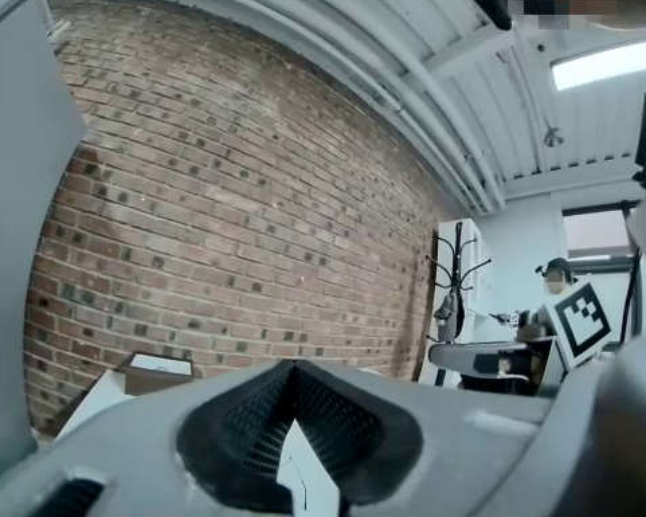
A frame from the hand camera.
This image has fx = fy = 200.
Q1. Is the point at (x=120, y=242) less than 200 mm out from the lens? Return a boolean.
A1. False

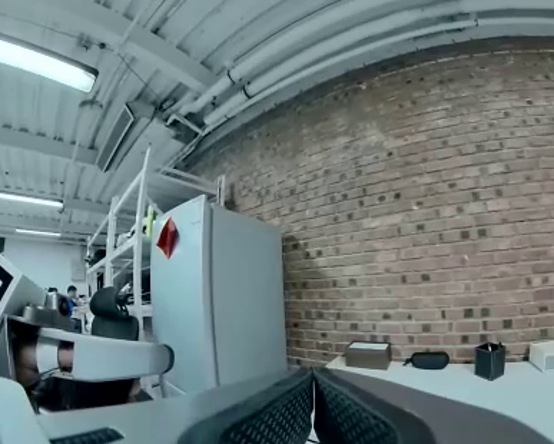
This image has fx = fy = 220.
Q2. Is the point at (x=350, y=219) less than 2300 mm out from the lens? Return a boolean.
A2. True

